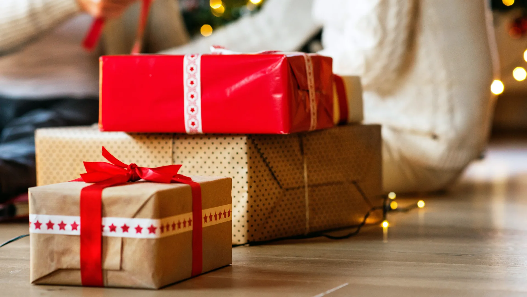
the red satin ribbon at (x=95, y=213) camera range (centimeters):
88.8
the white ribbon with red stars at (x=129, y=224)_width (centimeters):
1.9
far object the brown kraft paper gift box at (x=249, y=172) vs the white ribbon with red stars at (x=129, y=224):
brown kraft paper gift box
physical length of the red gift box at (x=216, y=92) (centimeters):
27.6
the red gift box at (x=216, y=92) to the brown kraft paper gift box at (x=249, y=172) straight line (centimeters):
10.8
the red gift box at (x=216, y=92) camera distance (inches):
41.3
